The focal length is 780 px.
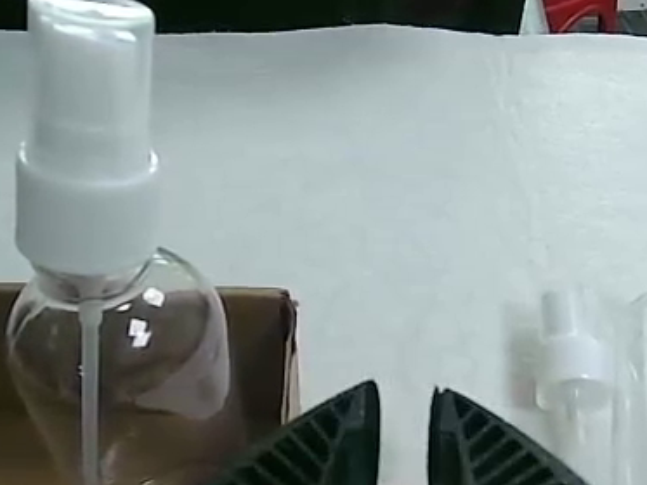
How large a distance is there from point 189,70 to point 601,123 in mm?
200

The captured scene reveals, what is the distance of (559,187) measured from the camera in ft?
1.066

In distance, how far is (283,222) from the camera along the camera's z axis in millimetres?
315

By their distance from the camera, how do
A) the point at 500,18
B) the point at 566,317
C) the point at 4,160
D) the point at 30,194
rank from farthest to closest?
the point at 500,18
the point at 4,160
the point at 566,317
the point at 30,194

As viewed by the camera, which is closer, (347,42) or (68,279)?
(68,279)

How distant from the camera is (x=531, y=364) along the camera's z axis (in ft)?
0.838

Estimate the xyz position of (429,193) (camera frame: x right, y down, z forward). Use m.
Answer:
(0.044, -0.021, 0.325)

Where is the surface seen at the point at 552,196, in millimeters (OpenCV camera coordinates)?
(96, -20, 321)

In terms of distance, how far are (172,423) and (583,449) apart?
0.424 feet

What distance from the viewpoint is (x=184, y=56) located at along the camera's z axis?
41.0cm

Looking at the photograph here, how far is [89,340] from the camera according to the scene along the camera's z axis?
150mm

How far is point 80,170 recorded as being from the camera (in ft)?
0.438

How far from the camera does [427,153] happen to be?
0.346 metres

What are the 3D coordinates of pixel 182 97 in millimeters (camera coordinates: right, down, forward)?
(-65, -67, 383)

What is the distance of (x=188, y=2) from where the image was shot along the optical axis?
0.597 metres

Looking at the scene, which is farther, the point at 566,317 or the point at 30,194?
the point at 566,317

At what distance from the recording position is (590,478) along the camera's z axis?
0.222 meters

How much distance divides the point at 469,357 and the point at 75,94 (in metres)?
0.169

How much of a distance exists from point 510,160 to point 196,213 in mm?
136

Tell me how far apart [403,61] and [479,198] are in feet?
0.370

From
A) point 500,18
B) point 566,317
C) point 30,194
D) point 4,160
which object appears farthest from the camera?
point 500,18

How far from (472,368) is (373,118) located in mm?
151

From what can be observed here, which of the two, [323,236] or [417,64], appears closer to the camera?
[323,236]
